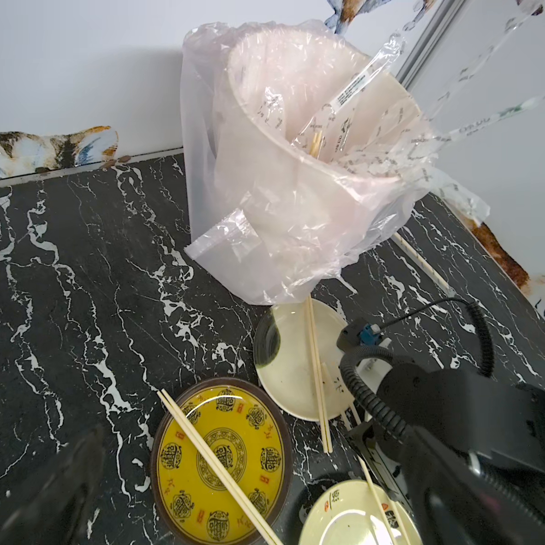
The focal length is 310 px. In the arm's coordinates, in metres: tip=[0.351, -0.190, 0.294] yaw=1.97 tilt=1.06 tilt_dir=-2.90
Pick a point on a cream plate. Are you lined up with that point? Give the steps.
Cream plate: pixel (343, 527)
Spot straight below the gripper: (183, 470)
Error right in the image ≈ 0.173 m
Error up in the image ≈ -0.049 m
Image right, in the arm's axes = (cos(yaw), sin(yaw)) = (cos(1.97), sin(1.97)) = (-0.389, 0.921)
Image up, in the arm's axes = (-sin(yaw), cos(yaw)) = (-0.921, -0.389)
Move = error right * image right + error up * image up = 0.173 * (-0.389, 0.921) + (-0.049) * (-0.921, -0.389) = (-0.022, 0.178) m
Goal = tip + move = (0.351, -0.190) + (-0.022, 0.178) = (0.329, -0.012) m
Length of the move = sqrt((-0.022)^2 + 0.178^2) = 0.179 m
Lined up (within 0.02 m)? 0.179 >= 0.02, so no
